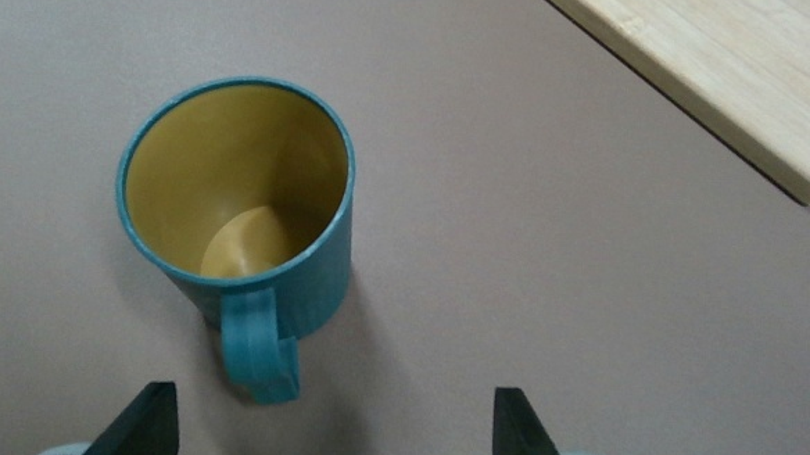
Can you confirm the jaws are lined up with the teal handle to within 4.8 centimeters? (yes/no)
Answer: yes
What's the fingertip-to-target distance if the target is the cutting board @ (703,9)? Report lengths in cm. No need to be exact.
Answer: Around 35 centimeters, I'd say.
sideways move needed to align with the cup? Report lengths in cm. No need to be exact.
Answer: 5 centimeters to the left or so.
From the hand camera, give the cup's vertical offset from the gripper centerline. Report lengths in cm. No need to be exact.
Answer: About 7 centimeters up.
